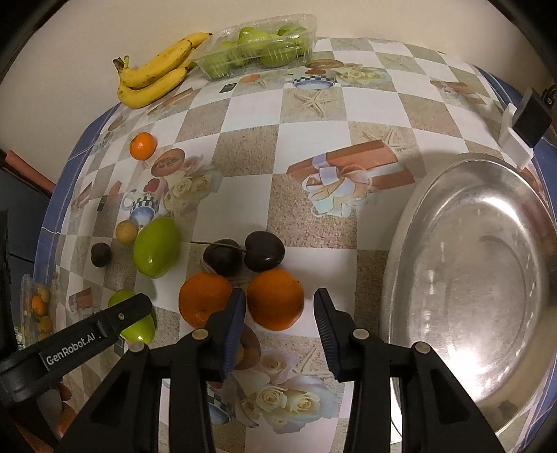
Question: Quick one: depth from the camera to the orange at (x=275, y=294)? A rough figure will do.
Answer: ~0.11 m

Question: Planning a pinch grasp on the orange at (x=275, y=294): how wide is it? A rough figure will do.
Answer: ~0.04 m

